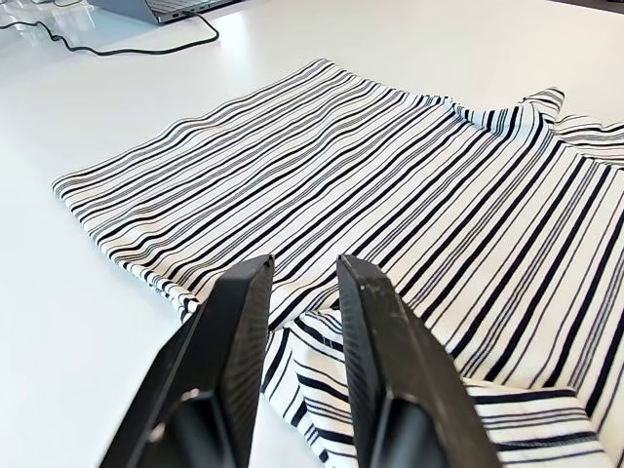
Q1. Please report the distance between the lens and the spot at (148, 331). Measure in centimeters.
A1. The spot at (148, 331) sits about 16.5 cm away.

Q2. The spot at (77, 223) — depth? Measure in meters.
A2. 0.220 m.

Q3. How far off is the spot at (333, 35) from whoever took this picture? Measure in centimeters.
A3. I'd estimate 44.0 cm.

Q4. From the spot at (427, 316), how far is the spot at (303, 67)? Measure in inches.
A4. Close to 13.8 in.

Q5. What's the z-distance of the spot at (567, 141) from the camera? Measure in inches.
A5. Maybe 9.5 in.

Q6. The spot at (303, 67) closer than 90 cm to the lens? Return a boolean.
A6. True

